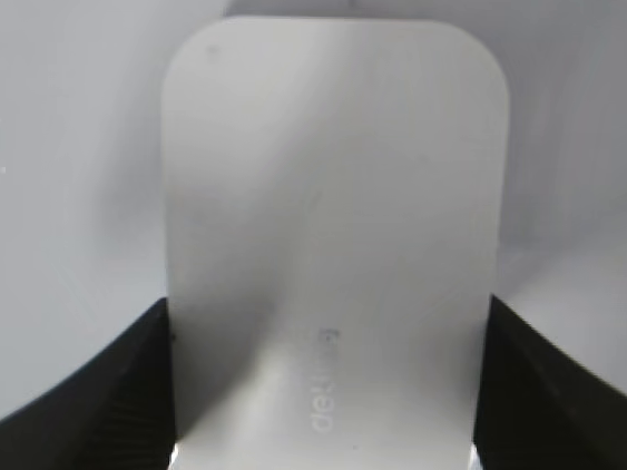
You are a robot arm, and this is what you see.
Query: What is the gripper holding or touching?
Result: It appears to be holding a flat, pale object with rounded corners between its dark fingers.
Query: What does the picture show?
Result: A blurry close-up of a flat, pale grey-white object with rounded corners and faint lettering, above a plain pale surface, with dark gripper parts at the lower corners.
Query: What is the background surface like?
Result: It is a plain, smooth, pale grey surface with soft shadows.
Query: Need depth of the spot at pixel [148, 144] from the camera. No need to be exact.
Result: Around 13 centimeters.
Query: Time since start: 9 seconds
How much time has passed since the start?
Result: 9 seconds
